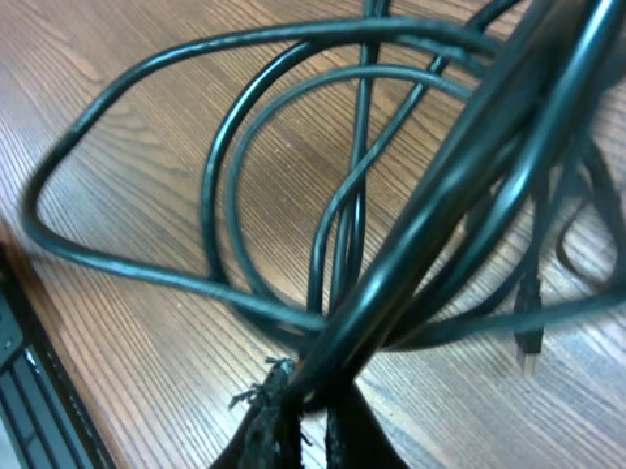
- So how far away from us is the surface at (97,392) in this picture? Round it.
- 14 inches
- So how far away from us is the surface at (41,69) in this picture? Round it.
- 20 inches
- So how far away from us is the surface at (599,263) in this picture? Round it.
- 10 inches
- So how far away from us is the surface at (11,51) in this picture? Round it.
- 21 inches
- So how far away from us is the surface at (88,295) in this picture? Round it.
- 16 inches
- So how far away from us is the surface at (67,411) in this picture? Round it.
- 14 inches
